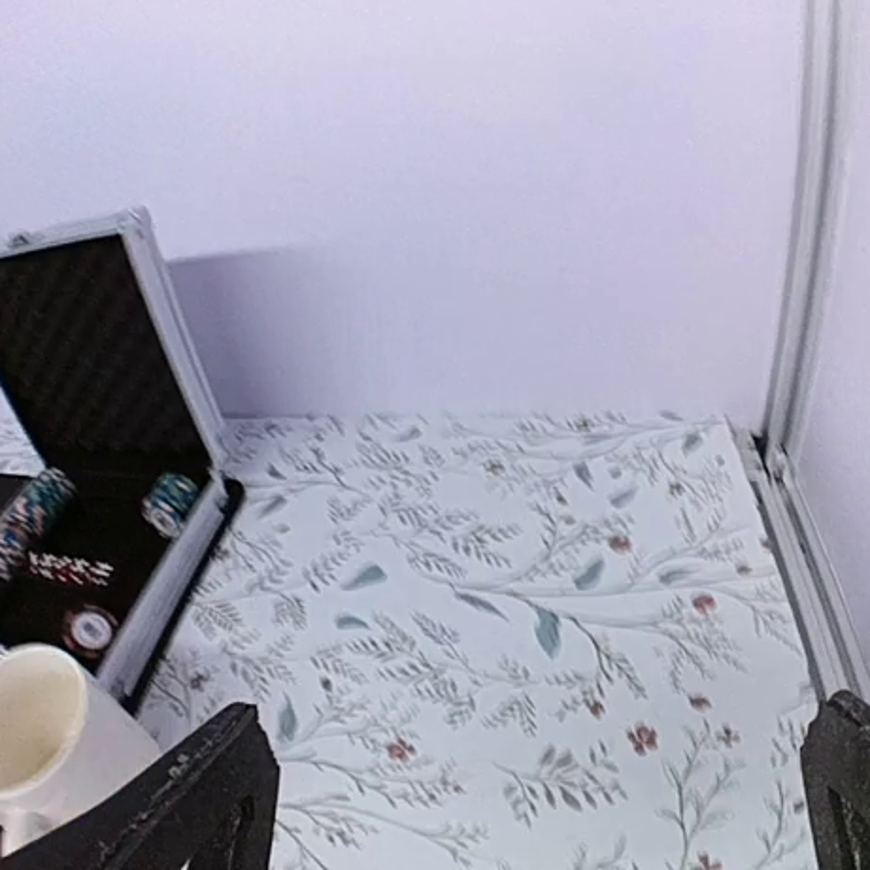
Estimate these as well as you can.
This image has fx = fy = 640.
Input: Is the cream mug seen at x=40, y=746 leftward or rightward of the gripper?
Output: My answer: left.
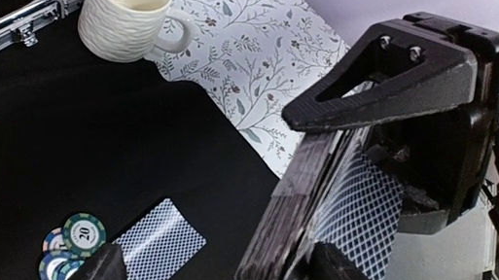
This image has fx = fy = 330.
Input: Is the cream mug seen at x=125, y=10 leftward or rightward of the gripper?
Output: My answer: left.
